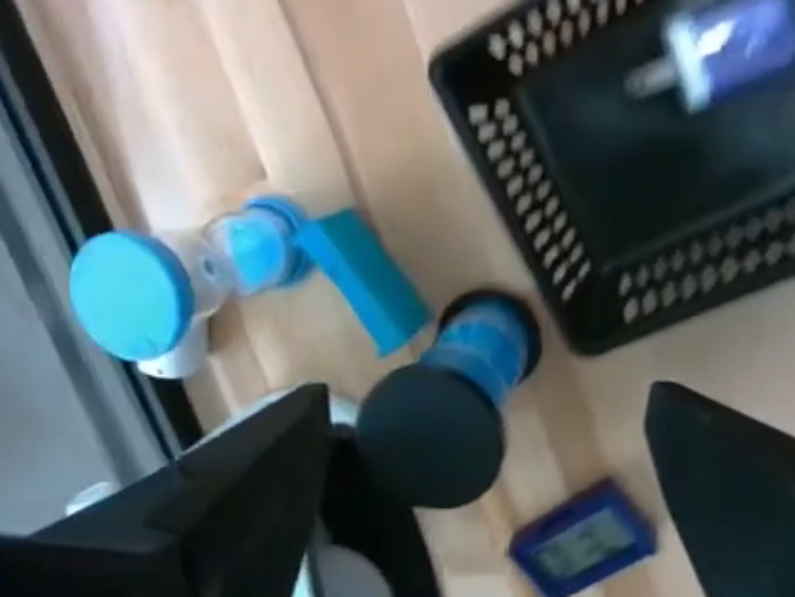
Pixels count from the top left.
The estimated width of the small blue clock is 3.6 centimeters.
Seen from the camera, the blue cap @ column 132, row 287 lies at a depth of 19.4 centimeters.
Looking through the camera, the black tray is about 22.1 centimeters away.
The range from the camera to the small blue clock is 27.2 centimeters.
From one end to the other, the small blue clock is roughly 6.0 centimeters.
